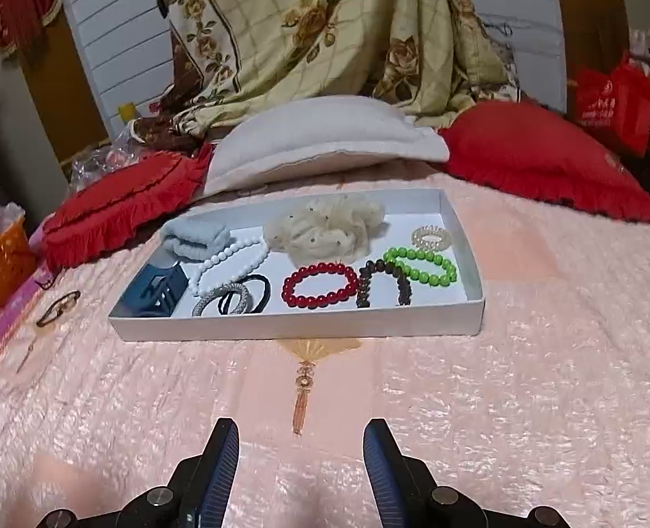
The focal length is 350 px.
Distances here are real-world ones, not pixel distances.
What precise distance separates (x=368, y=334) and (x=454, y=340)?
0.07 m

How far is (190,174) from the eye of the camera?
540 mm

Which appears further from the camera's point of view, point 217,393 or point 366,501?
point 217,393

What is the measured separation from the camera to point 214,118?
2.947ft

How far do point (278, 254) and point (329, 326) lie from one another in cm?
14.3

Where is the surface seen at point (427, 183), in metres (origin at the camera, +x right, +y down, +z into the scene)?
(0.145, -0.119, 0.485)

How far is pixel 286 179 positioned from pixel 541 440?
1.652ft

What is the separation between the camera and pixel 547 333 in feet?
0.78

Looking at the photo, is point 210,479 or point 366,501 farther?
point 366,501

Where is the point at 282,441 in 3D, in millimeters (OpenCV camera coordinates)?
(-26, 110, 198)

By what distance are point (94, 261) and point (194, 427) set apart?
407 mm

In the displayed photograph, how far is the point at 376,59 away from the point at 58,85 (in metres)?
1.24

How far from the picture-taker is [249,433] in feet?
0.68

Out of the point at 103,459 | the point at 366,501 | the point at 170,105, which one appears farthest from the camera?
the point at 170,105

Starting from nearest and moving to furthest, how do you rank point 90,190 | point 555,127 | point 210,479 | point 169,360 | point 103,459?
point 210,479 < point 103,459 < point 169,360 < point 555,127 < point 90,190

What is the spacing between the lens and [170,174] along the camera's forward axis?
533mm

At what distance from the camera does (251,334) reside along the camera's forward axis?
278 mm

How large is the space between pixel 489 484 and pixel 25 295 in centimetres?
71.8

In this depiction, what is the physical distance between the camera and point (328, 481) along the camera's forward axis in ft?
0.56

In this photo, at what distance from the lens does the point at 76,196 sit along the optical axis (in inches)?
21.35

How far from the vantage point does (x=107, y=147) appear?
978 millimetres

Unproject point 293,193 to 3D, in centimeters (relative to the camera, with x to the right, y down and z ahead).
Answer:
(-4.6, -10.7, 52.7)
